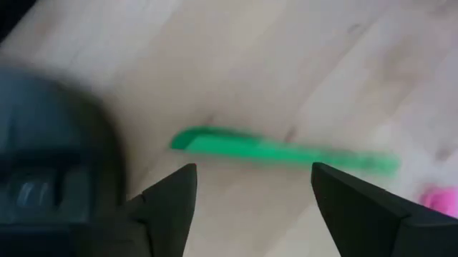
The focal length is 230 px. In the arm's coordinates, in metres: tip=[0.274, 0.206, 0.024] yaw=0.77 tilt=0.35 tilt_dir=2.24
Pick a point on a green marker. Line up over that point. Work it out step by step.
Green marker: pixel (282, 151)
Where the gripper would land: (246, 162)
Gap right in the image ≈ 0.023 m
Gap up in the image ≈ 0.006 m
Image right, in the arm's axes = (cos(yaw), sin(yaw)) = (cos(0.77), sin(0.77)) = (0.718, 0.696)
Image up, in the arm's axes = (-sin(yaw), cos(yaw)) = (-0.696, 0.718)
Move = gap right · image right + gap up · image up = 0.023 · (0.718, 0.696) + 0.006 · (-0.696, 0.718) = (0.012, 0.020) m
New position = tip + move = (0.274, 0.206) + (0.012, 0.020) = (0.286, 0.226) m
Length of the move = √(0.012² + 0.020²) = 0.023 m
Lined up already (within 0.02 m)? 0.023 ≥ 0.02, so no
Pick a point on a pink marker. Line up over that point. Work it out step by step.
Pink marker: pixel (440, 198)
Where the gripper would land: (246, 162)
Gap right in the image ≈ 0.118 m
Gap up in the image ≈ -0.022 m
Image right, in the arm's axes = (cos(yaw), sin(yaw)) = (cos(0.77), sin(0.77)) = (0.718, 0.696)
Image up, in the arm's axes = (-sin(yaw), cos(yaw)) = (-0.696, 0.718)
Move = gap right · image right + gap up · image up = 0.118 · (0.718, 0.696) + (-0.022) · (-0.696, 0.718) = (0.100, 0.066) m
New position = tip + move = (0.274, 0.206) + (0.100, 0.066) = (0.374, 0.272) m
Length of the move = √(0.100² + 0.066²) = 0.120 m
Lined up already (within 0.02 m)? 0.120 ≥ 0.02, so no
